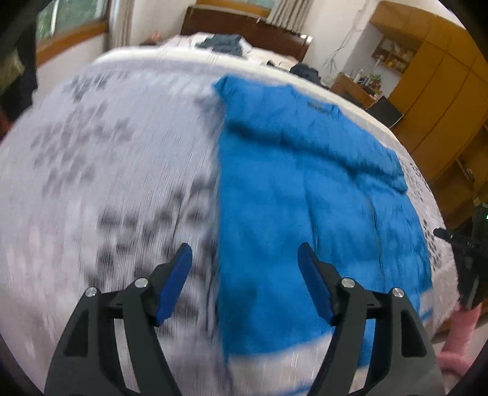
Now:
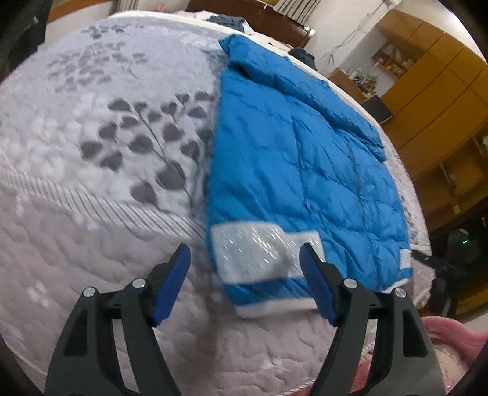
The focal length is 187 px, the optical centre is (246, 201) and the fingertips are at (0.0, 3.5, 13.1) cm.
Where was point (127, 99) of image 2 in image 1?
[116, 209]
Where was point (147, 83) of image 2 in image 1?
[135, 175]
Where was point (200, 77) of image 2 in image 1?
[194, 153]
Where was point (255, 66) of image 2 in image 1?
[256, 124]
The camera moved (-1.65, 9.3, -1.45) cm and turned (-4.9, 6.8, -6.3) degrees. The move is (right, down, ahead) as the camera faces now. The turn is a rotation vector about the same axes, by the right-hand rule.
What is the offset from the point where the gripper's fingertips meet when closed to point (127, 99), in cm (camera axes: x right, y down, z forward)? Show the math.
In image 1: (116, 209)
Lens distortion: too large to triangulate
Estimated depth ~ 15.6 cm
Right of the camera ~ -13.3 cm
Down from the camera ~ -11.5 cm
From the fingertips = (right, down, depth) - fingertips = (-13.3, -11.5, 15.6) - (0.0, 3.5, 13.1) = (-13.3, -15.0, 2.5) cm
Between the fingers? no
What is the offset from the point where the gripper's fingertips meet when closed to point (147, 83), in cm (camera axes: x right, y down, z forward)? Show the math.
In image 1: (135, 175)
Lens distortion: too large to triangulate
Estimated depth ~ 17.9 cm
Right of the camera ~ -12.6 cm
Down from the camera ~ -15.1 cm
From the fingertips = (right, down, depth) - fingertips = (-12.6, -15.1, 17.9) - (0.0, 3.5, 13.1) = (-12.6, -18.6, 4.8) cm
Between the fingers? no
